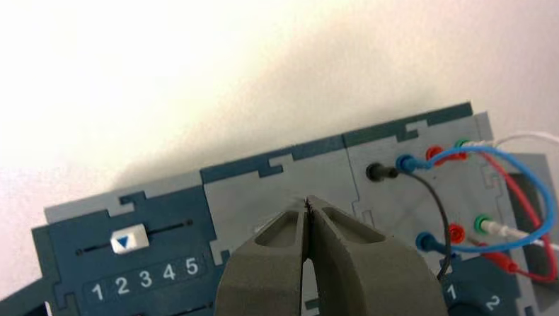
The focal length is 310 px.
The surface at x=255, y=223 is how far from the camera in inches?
8.0 inches
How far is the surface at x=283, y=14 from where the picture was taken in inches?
11.7 inches
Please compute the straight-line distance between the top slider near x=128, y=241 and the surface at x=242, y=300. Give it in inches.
6.0 inches
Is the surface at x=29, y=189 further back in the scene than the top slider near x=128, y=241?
yes
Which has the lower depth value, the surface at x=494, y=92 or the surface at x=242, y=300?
the surface at x=242, y=300
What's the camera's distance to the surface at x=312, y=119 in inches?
11.7 inches
